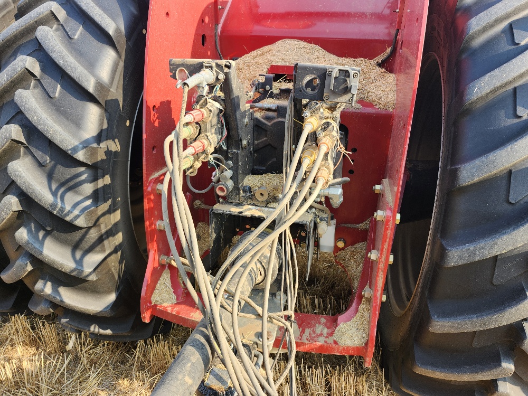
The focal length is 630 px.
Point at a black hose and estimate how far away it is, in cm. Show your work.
Location: (390, 50)
Edge pixels: (380, 65), (399, 29)
Apparent size = √((399 - 380)² + (65 - 29)²) = 41 px
Real size ≈ 15.0 cm
Distance from the camera = focal length · real size / apparent size = 630 · 15.0 / 41 = 230.5 cm
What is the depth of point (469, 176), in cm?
157.3
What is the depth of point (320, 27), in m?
2.395
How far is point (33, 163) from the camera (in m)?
1.792
